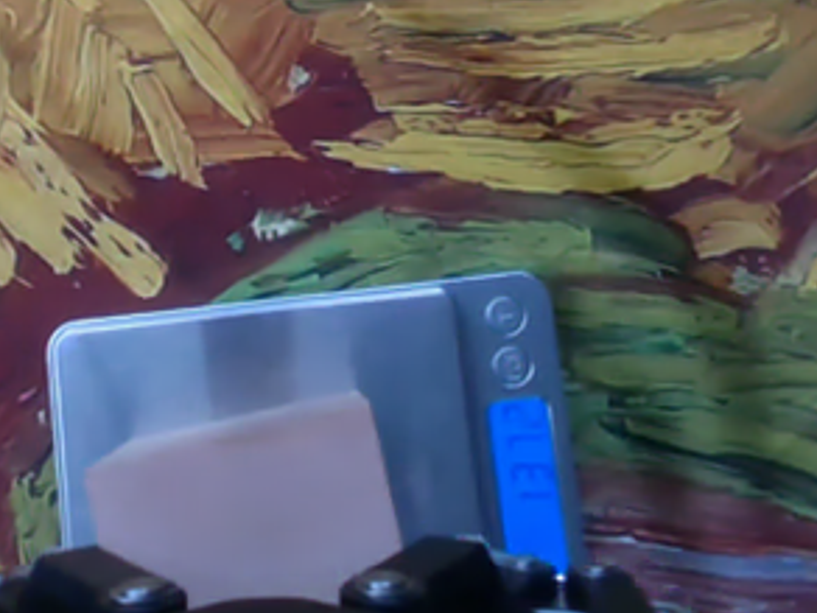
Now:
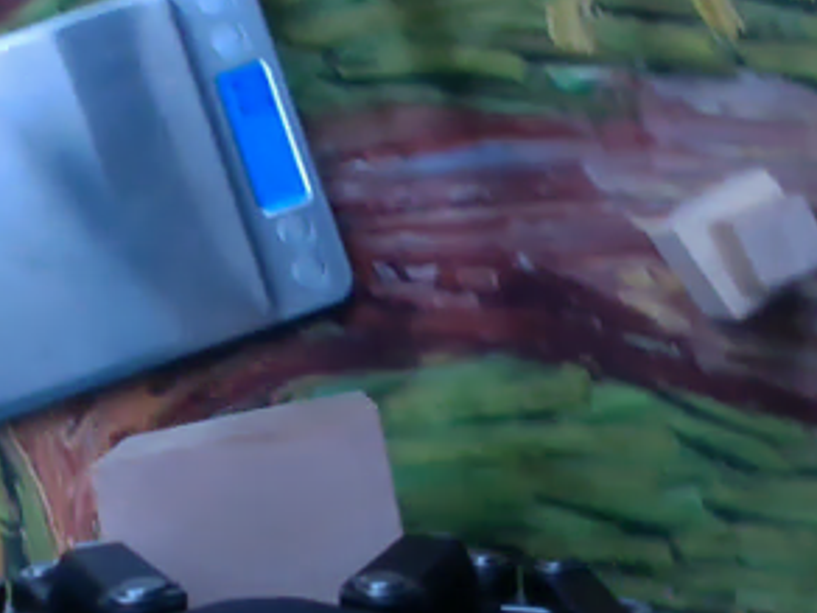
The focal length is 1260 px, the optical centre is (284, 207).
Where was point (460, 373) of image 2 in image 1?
out of view
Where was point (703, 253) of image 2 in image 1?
out of view
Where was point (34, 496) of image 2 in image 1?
out of view
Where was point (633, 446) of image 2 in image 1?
out of view
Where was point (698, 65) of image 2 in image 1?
out of view
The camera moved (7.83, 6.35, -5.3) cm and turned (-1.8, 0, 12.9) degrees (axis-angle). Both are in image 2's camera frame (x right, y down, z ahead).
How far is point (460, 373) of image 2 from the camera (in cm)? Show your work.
Same point in image 1: out of view, so can't triangulate
Estimated depth ≈ 36.5 cm
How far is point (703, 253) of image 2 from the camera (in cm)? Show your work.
Same point in image 1: out of view, so can't triangulate
Estimated depth ≈ 33.6 cm
